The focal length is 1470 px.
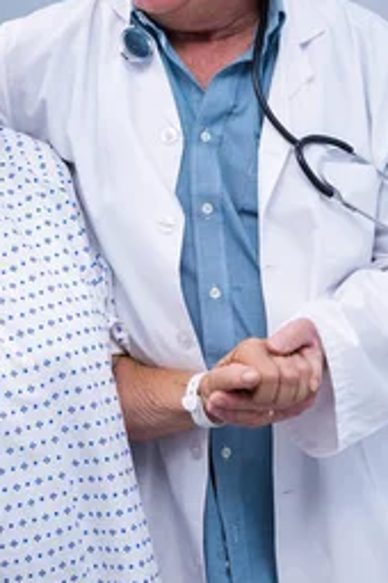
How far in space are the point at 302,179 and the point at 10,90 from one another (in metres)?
0.40

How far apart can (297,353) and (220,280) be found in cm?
16

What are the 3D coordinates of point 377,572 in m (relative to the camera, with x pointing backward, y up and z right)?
(-1.71, -0.32, 0.21)

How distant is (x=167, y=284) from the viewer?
1.66 metres

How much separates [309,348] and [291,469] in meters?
0.18

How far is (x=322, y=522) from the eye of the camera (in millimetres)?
1700

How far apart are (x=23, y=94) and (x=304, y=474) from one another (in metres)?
0.57

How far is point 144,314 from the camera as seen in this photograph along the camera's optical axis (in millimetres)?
1679

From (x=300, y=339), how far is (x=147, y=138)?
1.03 feet

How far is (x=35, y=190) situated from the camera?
5.46 ft

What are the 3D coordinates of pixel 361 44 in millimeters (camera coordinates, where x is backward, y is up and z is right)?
(-1745, 293, 199)

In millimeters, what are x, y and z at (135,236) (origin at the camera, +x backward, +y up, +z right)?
(-1674, 62, -66)

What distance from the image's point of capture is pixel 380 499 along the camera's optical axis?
1.72 m

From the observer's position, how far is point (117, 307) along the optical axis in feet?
5.62

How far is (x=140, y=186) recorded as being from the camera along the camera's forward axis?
1.68 m

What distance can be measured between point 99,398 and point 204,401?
0.11 m

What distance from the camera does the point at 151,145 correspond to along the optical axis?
1705 mm

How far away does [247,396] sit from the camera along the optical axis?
151 cm
